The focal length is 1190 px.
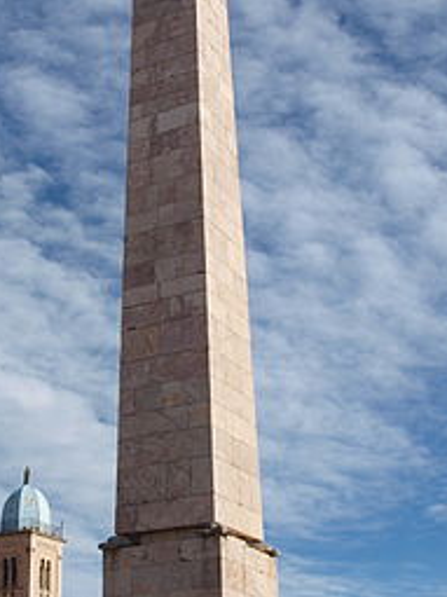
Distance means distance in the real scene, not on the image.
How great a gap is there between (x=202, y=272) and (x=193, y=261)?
0.29m

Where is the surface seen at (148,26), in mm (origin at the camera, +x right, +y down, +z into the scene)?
(-1311, -4683, 20884)

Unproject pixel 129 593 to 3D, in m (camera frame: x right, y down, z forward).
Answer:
(-1.37, 4.31, 17.21)

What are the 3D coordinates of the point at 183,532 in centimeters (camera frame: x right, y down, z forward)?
(-58, 339, 1711)

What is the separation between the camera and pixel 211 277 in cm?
1864

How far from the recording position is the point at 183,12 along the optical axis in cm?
2058

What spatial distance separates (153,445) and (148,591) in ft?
7.15

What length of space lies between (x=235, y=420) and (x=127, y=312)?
248 centimetres

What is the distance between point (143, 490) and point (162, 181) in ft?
16.8

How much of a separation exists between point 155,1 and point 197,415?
765cm

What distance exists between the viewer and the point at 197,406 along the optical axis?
700 inches

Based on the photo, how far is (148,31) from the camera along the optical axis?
2083 centimetres

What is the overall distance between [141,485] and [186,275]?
3370 millimetres

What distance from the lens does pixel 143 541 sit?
1739cm

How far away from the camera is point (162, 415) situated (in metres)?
18.0

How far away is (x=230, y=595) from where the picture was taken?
1669 cm

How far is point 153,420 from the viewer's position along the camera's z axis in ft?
59.3

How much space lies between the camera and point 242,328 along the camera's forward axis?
19.4m
